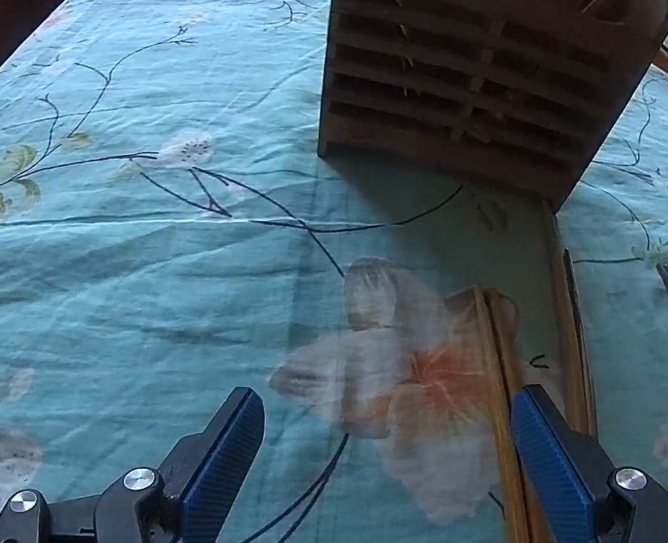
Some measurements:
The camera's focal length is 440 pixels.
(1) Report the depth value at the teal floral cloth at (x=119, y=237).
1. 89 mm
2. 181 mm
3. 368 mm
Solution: 2
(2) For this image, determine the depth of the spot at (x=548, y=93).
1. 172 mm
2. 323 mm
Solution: 1
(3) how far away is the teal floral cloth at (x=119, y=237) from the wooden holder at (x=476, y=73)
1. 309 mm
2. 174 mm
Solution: 2
